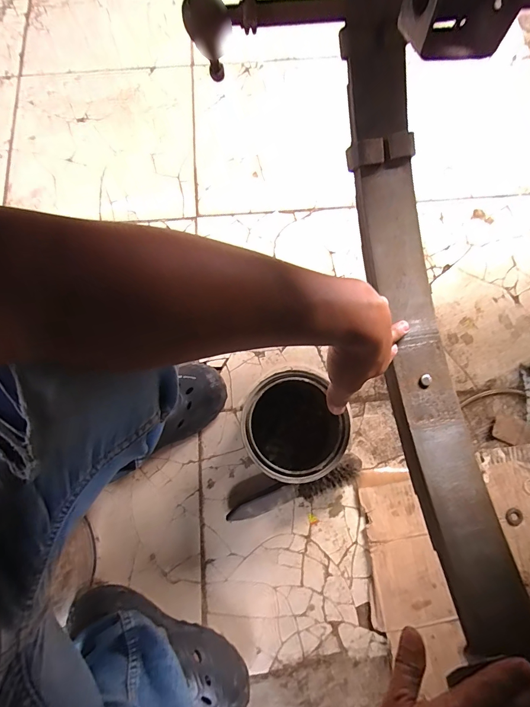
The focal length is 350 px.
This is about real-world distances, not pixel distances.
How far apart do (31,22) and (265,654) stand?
1313 millimetres

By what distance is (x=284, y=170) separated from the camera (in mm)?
781

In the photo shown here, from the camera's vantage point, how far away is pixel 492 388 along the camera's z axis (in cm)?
65.2

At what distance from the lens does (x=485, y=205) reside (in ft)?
2.39

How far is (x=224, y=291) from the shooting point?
0.21 metres

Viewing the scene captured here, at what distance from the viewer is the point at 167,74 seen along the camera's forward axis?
0.76 meters

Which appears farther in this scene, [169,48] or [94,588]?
[169,48]

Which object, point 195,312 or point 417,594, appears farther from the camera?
point 417,594

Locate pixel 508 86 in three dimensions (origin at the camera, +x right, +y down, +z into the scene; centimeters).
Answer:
(55.8, -61.2, 78.5)

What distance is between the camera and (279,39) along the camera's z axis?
0.75m

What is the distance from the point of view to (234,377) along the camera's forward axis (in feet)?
2.18

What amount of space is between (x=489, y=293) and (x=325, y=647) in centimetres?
68.6

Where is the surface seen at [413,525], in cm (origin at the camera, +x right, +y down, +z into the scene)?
(24.8, 28.5, 60.2)

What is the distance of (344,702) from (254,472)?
0.36 metres

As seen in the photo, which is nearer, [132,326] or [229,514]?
[132,326]

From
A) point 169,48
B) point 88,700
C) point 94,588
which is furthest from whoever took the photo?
point 169,48

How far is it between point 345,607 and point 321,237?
0.67m

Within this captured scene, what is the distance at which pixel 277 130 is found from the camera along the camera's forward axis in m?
0.77

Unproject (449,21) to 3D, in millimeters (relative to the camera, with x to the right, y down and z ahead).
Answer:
(143, -258, 264)

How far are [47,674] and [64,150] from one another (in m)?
0.84

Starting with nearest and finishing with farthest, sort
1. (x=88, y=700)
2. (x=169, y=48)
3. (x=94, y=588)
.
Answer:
1. (x=88, y=700)
2. (x=94, y=588)
3. (x=169, y=48)

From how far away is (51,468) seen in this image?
26.8 cm

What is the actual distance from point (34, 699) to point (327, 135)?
3.204 ft
